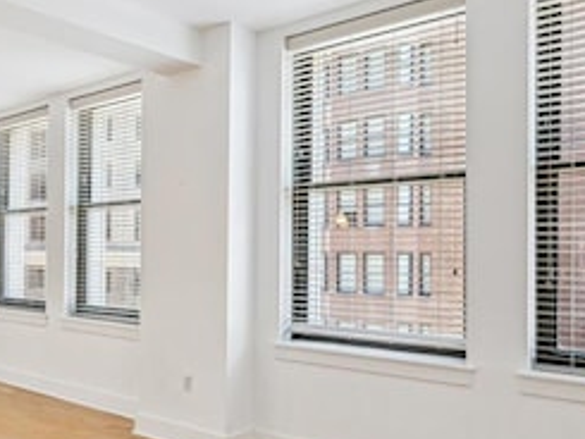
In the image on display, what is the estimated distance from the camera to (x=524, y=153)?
3425 mm

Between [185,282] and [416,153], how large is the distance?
64.3 inches

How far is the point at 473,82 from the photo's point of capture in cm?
358

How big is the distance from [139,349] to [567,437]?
2.70m

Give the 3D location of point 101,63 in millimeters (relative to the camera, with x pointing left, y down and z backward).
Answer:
(1461, -1173, -4796)

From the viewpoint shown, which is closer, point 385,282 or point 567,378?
point 567,378

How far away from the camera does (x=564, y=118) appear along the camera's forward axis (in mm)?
3403

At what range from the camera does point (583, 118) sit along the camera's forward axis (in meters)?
3.36

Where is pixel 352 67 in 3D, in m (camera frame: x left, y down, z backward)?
(-0.30, -0.89, -4.08)

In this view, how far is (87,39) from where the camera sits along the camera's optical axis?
354 cm

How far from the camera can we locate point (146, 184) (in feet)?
14.8

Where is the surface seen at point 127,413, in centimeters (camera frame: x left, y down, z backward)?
(131, 153, -489)

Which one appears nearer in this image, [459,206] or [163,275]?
[459,206]

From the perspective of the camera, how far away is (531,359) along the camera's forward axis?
3.37 metres

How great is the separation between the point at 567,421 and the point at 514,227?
914 millimetres

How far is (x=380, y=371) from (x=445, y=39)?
1816 millimetres

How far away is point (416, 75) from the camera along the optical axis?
3.84m

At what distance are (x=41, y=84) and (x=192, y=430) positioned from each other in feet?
10.3

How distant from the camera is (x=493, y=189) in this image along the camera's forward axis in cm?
349

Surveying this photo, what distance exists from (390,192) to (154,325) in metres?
1.81
